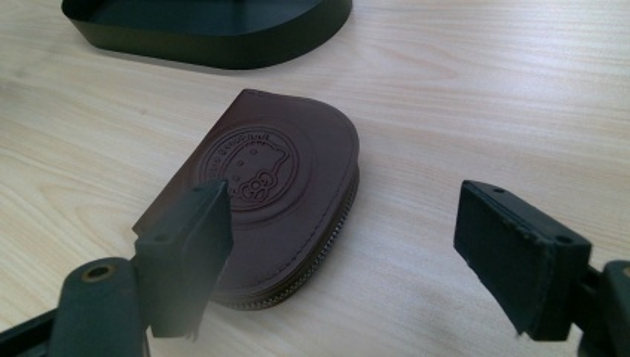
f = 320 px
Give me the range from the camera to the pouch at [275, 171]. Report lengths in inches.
6.0 in from the camera.
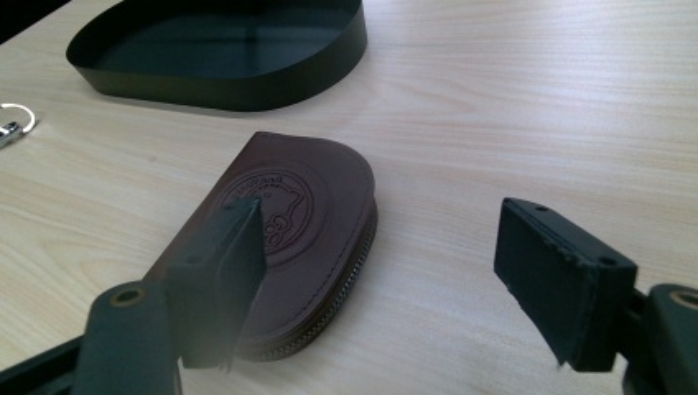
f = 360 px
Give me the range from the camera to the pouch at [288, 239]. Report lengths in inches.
6.2 in from the camera.
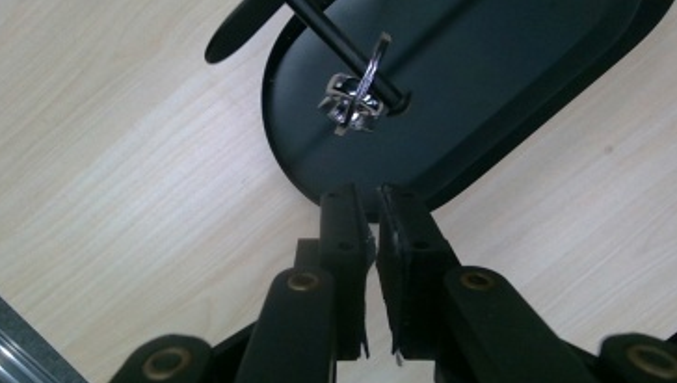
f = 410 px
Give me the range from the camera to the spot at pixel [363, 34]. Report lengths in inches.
10.7 in from the camera.
